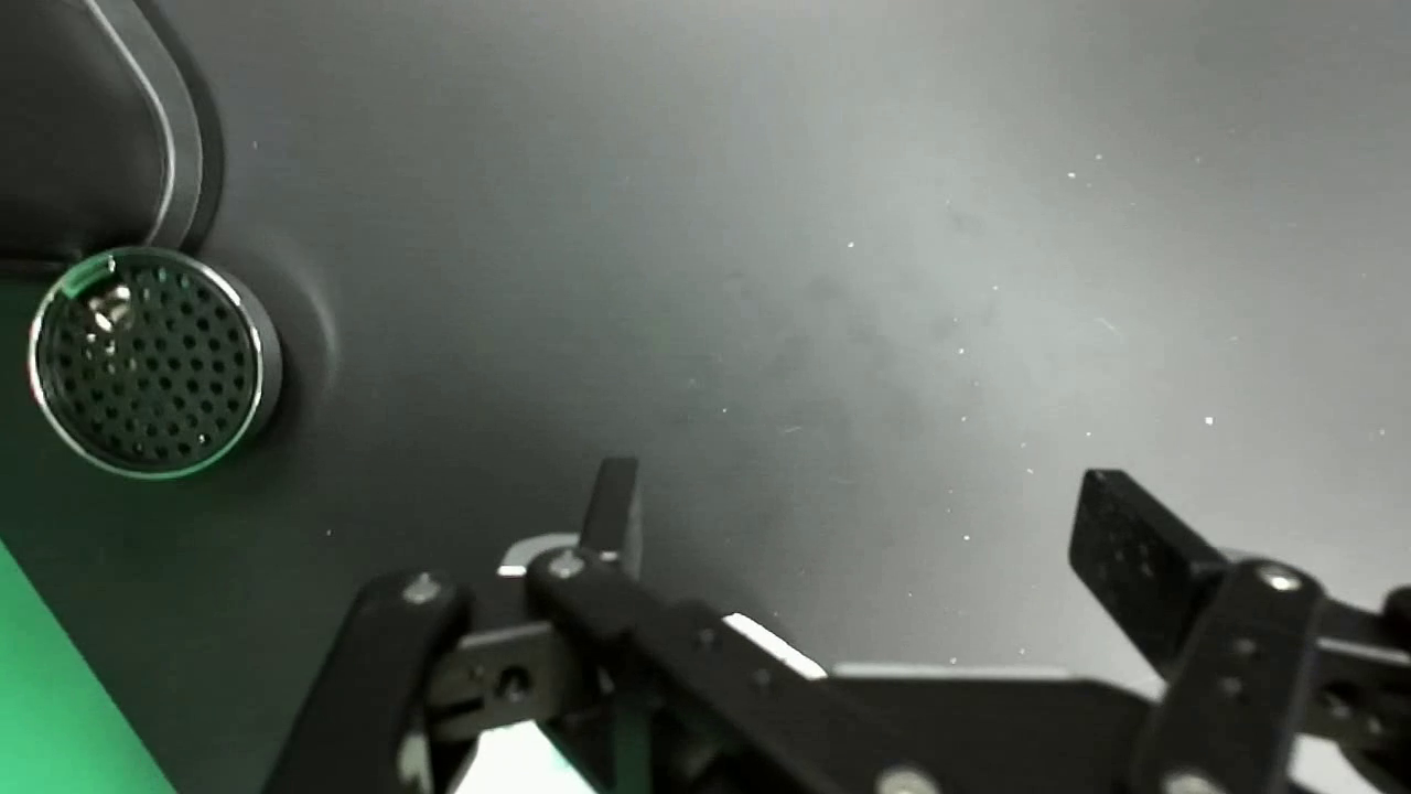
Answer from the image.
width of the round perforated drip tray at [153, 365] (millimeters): 94
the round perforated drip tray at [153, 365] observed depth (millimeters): 318
